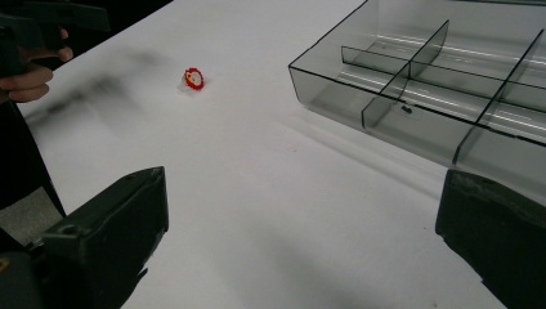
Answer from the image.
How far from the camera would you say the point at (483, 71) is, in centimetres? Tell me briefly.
The estimated depth of the point at (483, 71) from the camera is 20.3 cm.
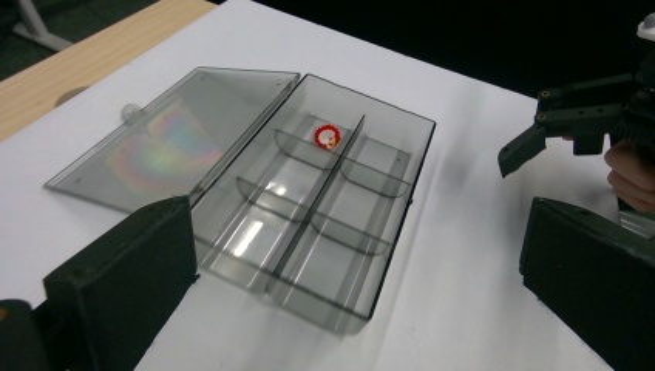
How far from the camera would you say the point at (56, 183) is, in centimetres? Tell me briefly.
The estimated depth of the point at (56, 183) from the camera is 24.8 cm.
